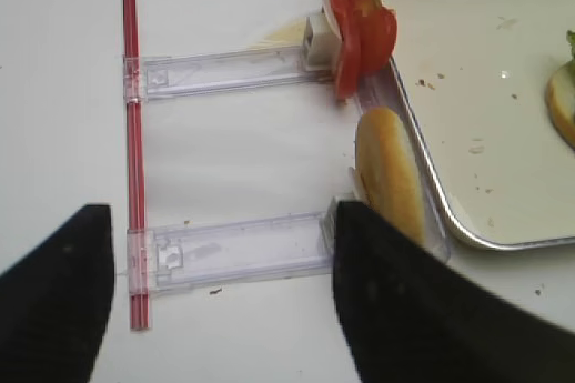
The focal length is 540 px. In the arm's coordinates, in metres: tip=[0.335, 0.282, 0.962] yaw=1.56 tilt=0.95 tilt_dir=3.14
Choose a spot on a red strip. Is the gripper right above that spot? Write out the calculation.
Red strip: at (134, 145)
Where the gripper would land: (222, 376)
Offset right in the image ≈ -0.059 m
Offset up in the image ≈ 0.142 m
Image right, in the arm's axes = (cos(yaw), sin(yaw)) = (cos(1.56), sin(1.56)) = (0.011, 1.000)
Image up, in the arm's axes = (-sin(yaw), cos(yaw)) = (-1.000, 0.011)
Move = offset right × image right + offset up × image up = -0.059 × (0.011, 1.000) + 0.142 × (-1.000, 0.011) = (-0.143, -0.057) m
Target = tip + move = (0.335, 0.282) + (-0.143, -0.057) = (0.192, 0.225) m
Distance to move = √((-0.143)² + (-0.057)²) = 0.154 m
Lined up (within 0.02 m)? 0.154 ≥ 0.02, so no
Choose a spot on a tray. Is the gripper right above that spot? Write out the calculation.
Tray: at (480, 49)
Where the gripper would land: (222, 376)
Offset right in the image ≈ 0.194 m
Offset up in the image ≈ 0.219 m
Image right, in the arm's axes = (cos(yaw), sin(yaw)) = (cos(1.56), sin(1.56)) = (0.011, 1.000)
Image up, in the arm's axes = (-sin(yaw), cos(yaw)) = (-1.000, 0.011)
Move = offset right × image right + offset up × image up = 0.194 × (0.011, 1.000) + 0.219 × (-1.000, 0.011) = (-0.217, 0.196) m
Target = tip + move = (0.335, 0.282) + (-0.217, 0.196) = (0.118, 0.478) m
Distance to move = √((-0.217)² + 0.196²) = 0.292 m
Lined up (within 0.02 m)? 0.292 ≥ 0.02, so no
